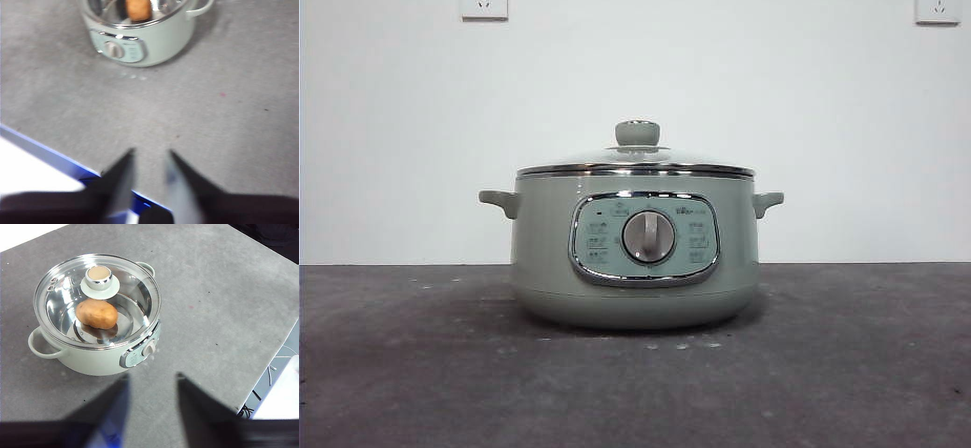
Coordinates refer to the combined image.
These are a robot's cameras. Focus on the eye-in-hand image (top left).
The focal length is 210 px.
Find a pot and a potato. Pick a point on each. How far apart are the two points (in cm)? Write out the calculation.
Pot: at (140, 39), depth ≈ 38.8 cm
Potato: at (138, 8), depth ≈ 43.9 cm
Gap across the image ≈ 8.2 cm
Depth gap = 43.9 - 38.8 = 5.1 cm
Straight-line distance = √(gap across the image² + depth gap²) = √(8.2² + 5.1²) = 9.7 cm
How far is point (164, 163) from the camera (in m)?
0.41
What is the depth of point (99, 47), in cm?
43.4
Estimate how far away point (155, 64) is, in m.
0.47
